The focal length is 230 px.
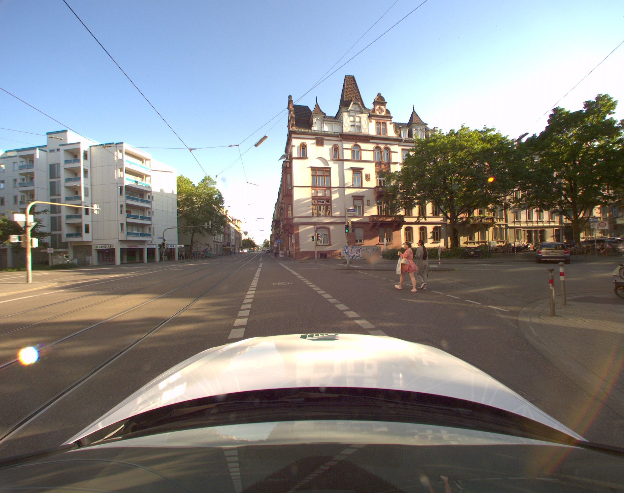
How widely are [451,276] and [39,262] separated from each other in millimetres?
57611

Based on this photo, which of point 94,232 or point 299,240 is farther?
point 94,232

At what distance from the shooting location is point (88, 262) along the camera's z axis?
3575 centimetres

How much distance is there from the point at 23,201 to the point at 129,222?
17306 mm

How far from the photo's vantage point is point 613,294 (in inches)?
267

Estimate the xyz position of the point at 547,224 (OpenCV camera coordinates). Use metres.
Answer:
(39.77, -3.54, 40.22)

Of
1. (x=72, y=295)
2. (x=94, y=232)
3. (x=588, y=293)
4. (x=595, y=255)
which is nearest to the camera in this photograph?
(x=588, y=293)

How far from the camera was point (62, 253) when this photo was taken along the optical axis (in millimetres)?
36927

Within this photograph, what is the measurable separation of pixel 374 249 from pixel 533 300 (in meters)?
21.9

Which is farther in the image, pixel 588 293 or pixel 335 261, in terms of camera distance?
pixel 335 261

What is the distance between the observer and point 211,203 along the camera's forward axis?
54.3 metres

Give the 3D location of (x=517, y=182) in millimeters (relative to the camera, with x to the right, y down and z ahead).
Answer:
(19370, -5922, 22503)

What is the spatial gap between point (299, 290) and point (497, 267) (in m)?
13.4

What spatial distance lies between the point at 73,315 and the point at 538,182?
32352 millimetres

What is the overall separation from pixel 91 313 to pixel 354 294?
7.19 m

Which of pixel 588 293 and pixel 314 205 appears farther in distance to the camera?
pixel 314 205

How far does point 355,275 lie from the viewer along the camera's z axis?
12.4m

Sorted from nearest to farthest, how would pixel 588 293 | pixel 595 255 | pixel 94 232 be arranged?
pixel 588 293 → pixel 595 255 → pixel 94 232

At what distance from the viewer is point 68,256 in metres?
36.4

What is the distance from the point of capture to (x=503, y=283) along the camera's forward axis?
29.5 ft

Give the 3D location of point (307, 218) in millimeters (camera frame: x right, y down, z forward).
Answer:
(-1236, -3452, 31247)

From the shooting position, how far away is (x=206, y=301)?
7103 mm

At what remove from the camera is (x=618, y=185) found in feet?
89.8
